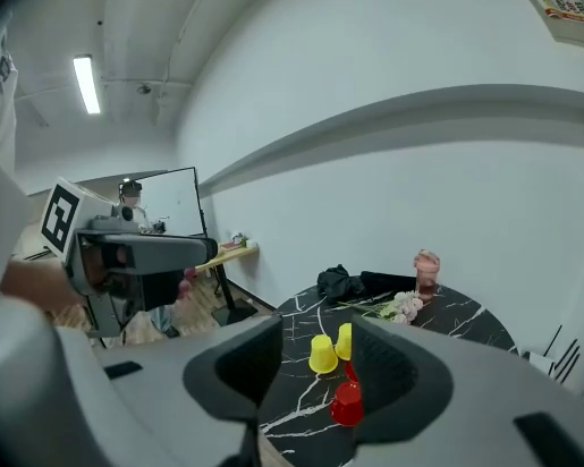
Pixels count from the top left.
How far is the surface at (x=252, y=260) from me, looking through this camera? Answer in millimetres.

1767 millimetres

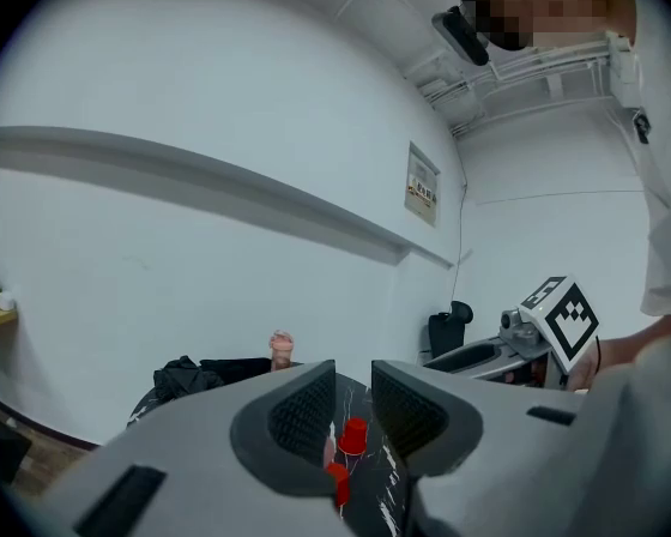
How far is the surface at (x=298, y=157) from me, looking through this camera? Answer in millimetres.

679 millimetres

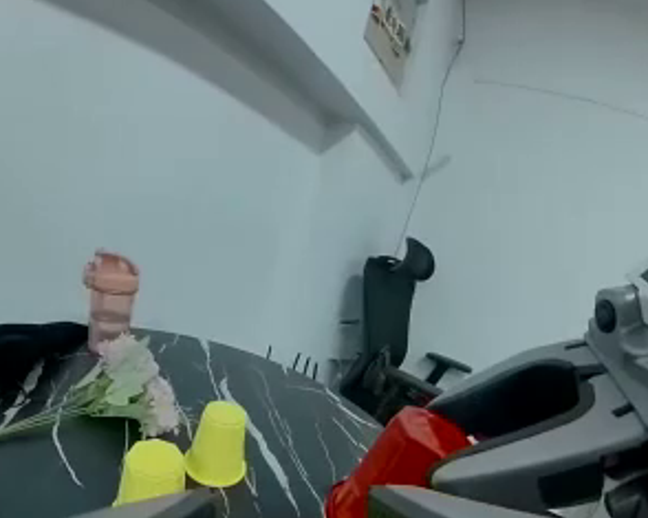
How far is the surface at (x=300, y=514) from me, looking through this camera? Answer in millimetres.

284 millimetres

